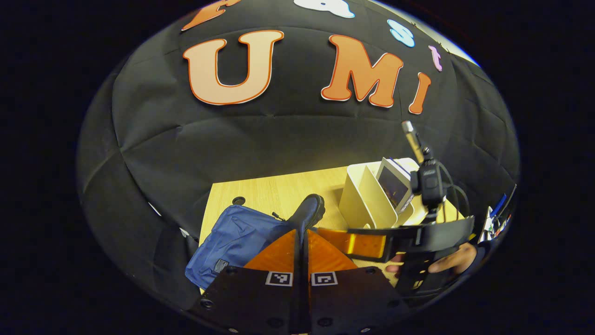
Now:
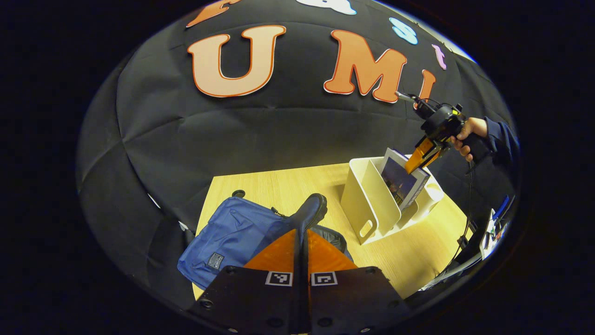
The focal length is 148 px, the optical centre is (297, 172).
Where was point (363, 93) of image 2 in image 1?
[360, 99]
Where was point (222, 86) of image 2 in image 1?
[220, 94]
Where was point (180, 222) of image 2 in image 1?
[181, 229]
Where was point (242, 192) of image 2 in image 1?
[242, 199]
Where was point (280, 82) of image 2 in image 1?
[277, 89]
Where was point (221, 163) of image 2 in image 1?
[220, 170]
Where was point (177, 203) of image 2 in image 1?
[178, 211]
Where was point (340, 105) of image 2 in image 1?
[337, 111]
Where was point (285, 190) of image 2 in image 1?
[285, 196]
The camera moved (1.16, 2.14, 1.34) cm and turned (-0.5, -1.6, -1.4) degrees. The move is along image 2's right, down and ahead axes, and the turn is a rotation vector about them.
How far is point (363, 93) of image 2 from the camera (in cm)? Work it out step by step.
Match in image 1: (360, 99)
Lens distortion: too large to triangulate
Estimated depth ≈ 45.3 cm
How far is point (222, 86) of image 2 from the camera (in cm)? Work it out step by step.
Match in image 1: (220, 94)
Lens distortion: too large to triangulate
Estimated depth ≈ 36.4 cm
